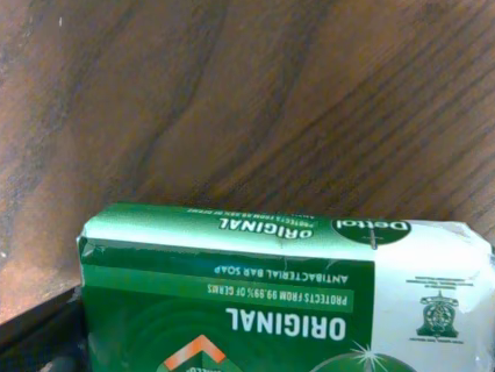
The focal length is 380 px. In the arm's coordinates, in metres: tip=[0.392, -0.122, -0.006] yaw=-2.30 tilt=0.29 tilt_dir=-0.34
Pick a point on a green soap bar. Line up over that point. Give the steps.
Green soap bar: pixel (242, 300)
Going straight down, the gripper lands at: (280, 315)
Offset right in the picture ≈ -0.005 m
Offset up in the picture ≈ 0.014 m
Picture right, in the arm's axes = (cos(yaw), sin(yaw)) = (cos(-2.30), sin(-2.30)) = (-0.666, -0.746)
Picture up, in the arm's axes = (-sin(yaw), cos(yaw)) = (0.746, -0.666)
Move = offset right × picture right + offset up × picture up = -0.005 × (-0.666, -0.746) + 0.014 × (0.746, -0.666) = (0.014, -0.006) m
Target = tip + move = (0.392, -0.122) + (0.014, -0.006) = (0.406, -0.128) m
Length of the move = √(0.014² + (-0.006)²) = 0.015 m
Lined up before the move (within 0.02 m)? 0.015 < 0.02, so yes
